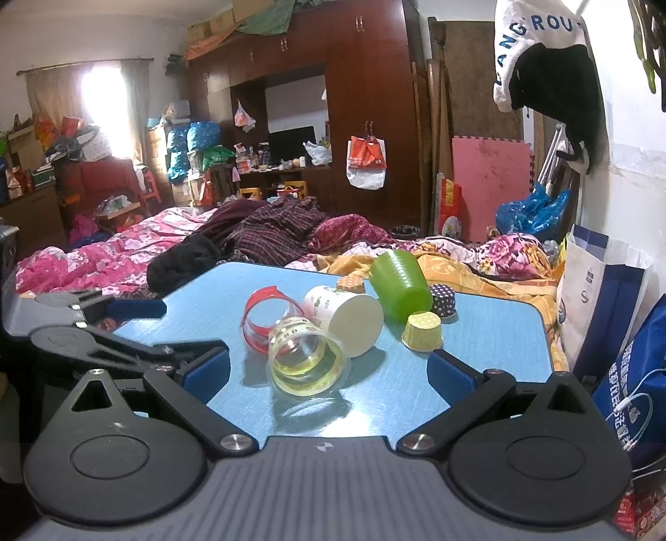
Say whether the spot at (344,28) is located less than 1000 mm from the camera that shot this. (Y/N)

N

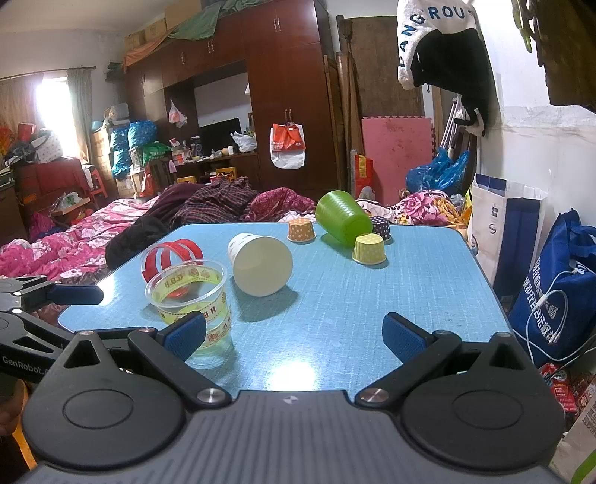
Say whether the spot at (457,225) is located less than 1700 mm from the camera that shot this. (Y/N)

Y

